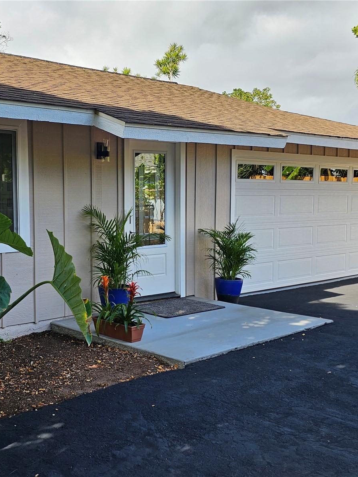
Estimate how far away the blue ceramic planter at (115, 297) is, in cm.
597.7
